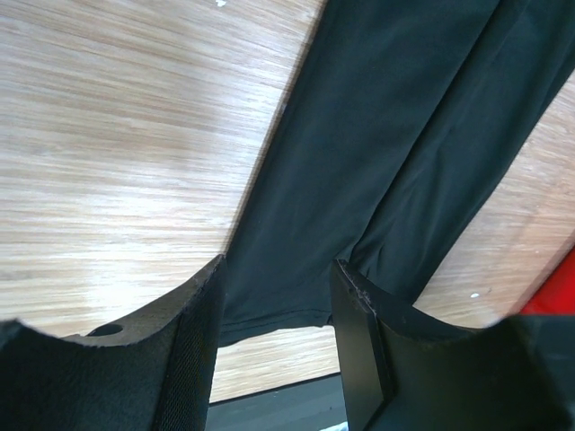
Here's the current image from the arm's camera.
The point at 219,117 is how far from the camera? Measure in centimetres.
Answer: approximately 17.5 cm
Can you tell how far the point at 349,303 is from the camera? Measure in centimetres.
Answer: approximately 10.5 cm
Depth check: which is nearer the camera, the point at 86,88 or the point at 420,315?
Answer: the point at 420,315
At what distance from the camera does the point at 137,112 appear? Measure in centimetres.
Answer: approximately 15.8 cm
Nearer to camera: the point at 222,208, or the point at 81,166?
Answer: the point at 81,166
